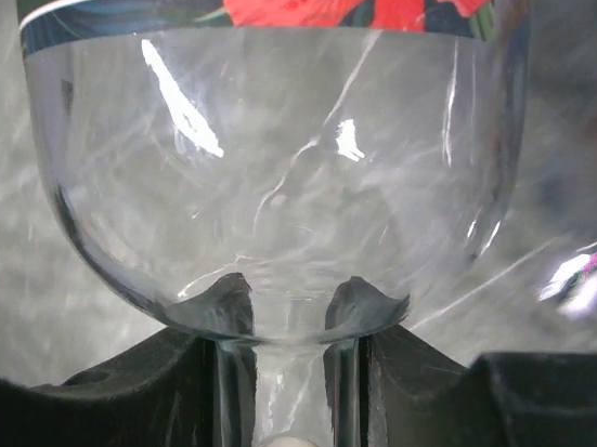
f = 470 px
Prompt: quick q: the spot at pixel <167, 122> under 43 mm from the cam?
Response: no

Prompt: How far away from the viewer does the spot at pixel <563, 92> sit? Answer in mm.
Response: roughly 358 mm

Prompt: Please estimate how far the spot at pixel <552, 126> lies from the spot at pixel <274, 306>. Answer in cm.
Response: roughly 35.2 cm

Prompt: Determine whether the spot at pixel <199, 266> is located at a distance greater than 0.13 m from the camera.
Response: no

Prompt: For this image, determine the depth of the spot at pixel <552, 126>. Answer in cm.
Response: roughly 35.6 cm

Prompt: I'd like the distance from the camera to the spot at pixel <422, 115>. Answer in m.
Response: roughly 0.078 m

